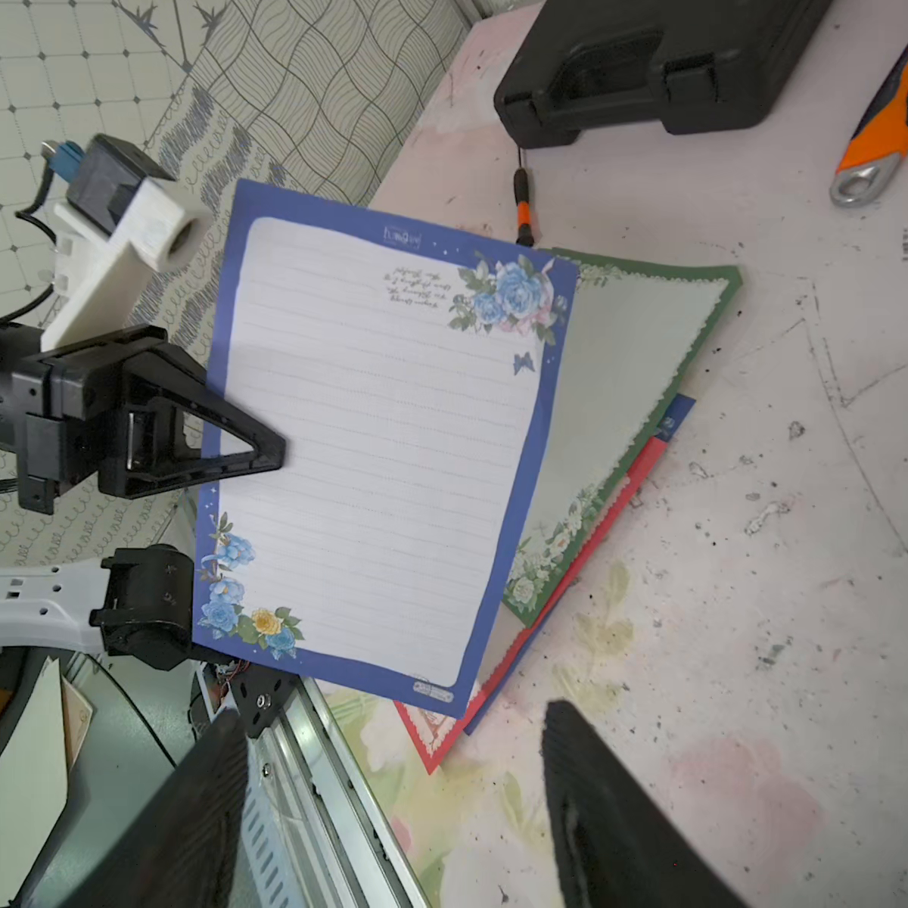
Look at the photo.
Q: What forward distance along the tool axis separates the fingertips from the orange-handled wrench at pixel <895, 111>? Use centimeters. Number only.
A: 27.4
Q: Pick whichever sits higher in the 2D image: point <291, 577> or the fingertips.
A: Point <291, 577>
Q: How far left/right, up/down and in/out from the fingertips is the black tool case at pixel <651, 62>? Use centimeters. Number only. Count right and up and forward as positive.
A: +18.4, +15.3, +37.5
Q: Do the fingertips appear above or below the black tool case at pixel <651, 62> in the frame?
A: Below
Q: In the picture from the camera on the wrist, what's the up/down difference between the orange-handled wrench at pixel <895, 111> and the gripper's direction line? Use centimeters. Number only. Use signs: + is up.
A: +11.6
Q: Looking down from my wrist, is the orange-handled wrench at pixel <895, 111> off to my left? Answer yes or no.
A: No
